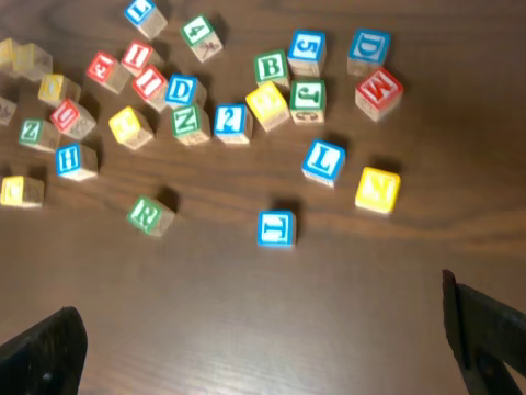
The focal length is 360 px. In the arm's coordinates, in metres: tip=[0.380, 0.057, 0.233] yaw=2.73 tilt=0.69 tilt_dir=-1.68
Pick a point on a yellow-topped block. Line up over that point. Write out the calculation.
Yellow-topped block: at (376, 196)
Going straight down, the gripper lands at: (316, 293)
Offset right in the picture ≈ 0.055 m
Offset up in the picture ≈ 0.080 m
Picture right, in the arm's axes = (cos(yaw), sin(yaw)) = (cos(2.73), sin(2.73)) = (-0.916, 0.400)
Picture up, in the arm's axes = (-sin(yaw), cos(yaw)) = (-0.400, -0.916)
Move = offset right × picture right + offset up × picture up = 0.055 × (-0.916, 0.400) + 0.080 × (-0.400, -0.916) = (-0.082, -0.051) m
New position = tip + move = (0.380, 0.057) + (-0.082, -0.051) = (0.298, 0.006) m
Distance to move = √((-0.082)² + (-0.051)²) = 0.097 m
Lined up before moving (within 0.02 m)? 0.097 ≥ 0.02, so no
